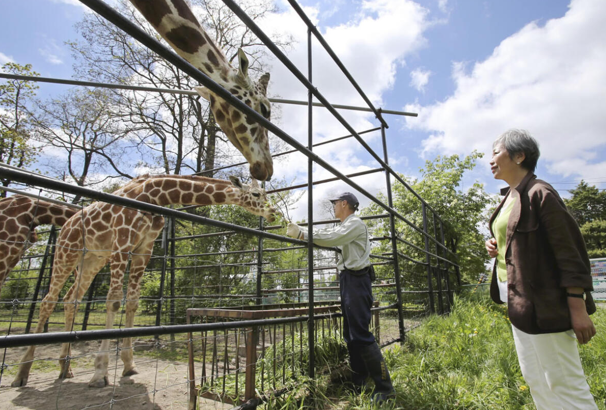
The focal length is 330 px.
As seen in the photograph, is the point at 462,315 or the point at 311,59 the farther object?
the point at 462,315

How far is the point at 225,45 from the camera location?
41.2 feet

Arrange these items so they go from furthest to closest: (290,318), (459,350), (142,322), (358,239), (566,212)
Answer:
(142,322) → (459,350) → (358,239) → (290,318) → (566,212)

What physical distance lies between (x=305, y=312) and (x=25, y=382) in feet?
8.42

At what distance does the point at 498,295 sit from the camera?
1.92 metres

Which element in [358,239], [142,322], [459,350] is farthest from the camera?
[142,322]

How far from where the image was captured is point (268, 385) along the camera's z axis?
78.5 inches

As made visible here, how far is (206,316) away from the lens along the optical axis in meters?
2.00

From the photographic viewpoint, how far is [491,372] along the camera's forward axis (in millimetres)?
2434

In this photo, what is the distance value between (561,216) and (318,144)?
11.6ft

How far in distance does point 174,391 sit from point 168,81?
1239cm

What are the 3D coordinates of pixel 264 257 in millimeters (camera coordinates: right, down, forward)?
(-754, 1013, 6365)

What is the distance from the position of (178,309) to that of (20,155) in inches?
337

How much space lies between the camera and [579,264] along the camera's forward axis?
4.51ft

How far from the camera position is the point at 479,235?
11.6m

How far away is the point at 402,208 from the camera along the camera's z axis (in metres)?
11.6

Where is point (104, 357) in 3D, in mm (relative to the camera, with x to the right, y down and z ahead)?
(-1650, 1270, 2729)

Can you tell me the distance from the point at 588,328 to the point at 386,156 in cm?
292

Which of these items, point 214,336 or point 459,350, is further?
point 459,350

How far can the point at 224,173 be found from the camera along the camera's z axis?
12.8 meters

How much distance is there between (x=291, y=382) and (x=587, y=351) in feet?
8.76

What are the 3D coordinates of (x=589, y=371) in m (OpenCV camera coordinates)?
(2.14, 1.24, 2.48)

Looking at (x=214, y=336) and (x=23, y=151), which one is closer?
(x=214, y=336)
